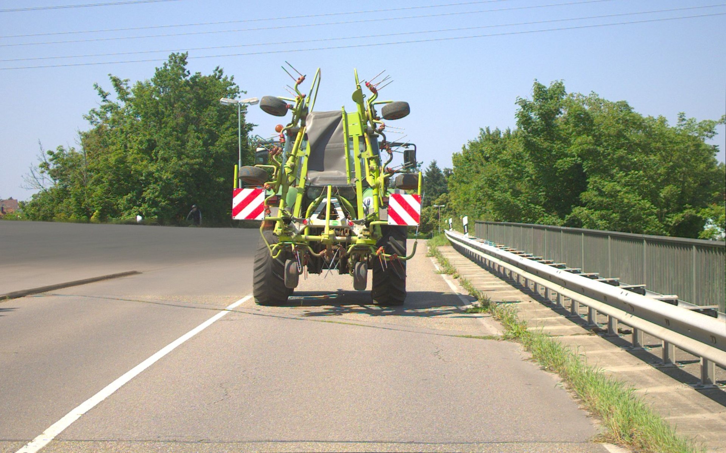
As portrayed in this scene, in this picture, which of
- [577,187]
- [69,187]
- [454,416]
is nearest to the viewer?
[454,416]

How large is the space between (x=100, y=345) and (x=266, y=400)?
449cm

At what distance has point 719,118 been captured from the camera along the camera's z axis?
1624 inches

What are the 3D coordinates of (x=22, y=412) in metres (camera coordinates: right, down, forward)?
(-2.50, 1.40, 9.57)

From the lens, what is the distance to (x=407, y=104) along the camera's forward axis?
17.7 metres

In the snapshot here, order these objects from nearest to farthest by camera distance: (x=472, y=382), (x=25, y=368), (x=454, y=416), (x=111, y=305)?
(x=454, y=416) → (x=472, y=382) → (x=25, y=368) → (x=111, y=305)

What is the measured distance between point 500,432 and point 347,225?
8.80 metres

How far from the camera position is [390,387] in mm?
10875

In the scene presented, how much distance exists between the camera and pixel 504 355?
13234 millimetres

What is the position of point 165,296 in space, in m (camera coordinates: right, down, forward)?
(-3.21, 1.22, 21.22)

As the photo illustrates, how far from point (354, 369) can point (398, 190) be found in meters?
6.83

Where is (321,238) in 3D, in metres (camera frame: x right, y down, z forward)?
(-0.53, 0.22, 17.45)

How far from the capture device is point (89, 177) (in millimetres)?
67296

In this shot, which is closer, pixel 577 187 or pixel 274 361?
pixel 274 361

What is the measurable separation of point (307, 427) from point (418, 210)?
8.15 meters

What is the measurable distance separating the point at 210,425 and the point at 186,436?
34 cm

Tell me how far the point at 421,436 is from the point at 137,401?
265cm

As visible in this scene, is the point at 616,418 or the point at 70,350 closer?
the point at 616,418

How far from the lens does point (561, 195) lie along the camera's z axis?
4408 centimetres

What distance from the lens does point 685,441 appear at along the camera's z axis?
24.9ft

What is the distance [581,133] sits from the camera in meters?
45.7

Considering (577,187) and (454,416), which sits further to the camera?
(577,187)

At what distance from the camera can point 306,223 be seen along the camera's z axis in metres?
17.4
